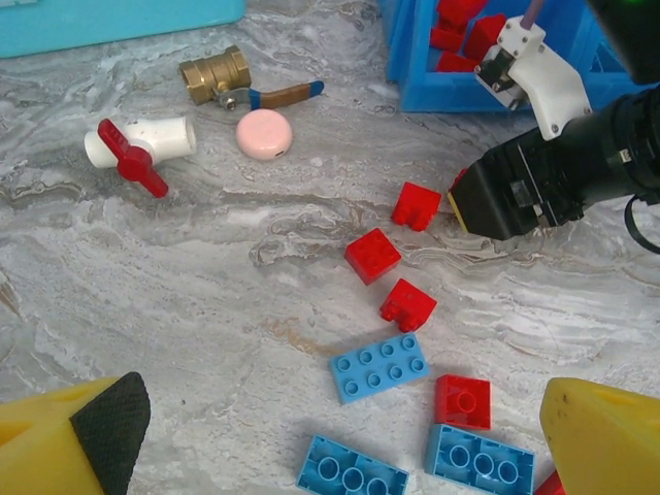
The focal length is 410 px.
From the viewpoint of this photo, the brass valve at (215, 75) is 14.1in away.
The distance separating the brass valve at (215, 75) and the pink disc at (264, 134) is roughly 2.8in.
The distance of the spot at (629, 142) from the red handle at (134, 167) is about 12.6in.
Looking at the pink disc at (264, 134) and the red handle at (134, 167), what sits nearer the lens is the red handle.
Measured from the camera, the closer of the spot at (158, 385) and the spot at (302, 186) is the spot at (158, 385).
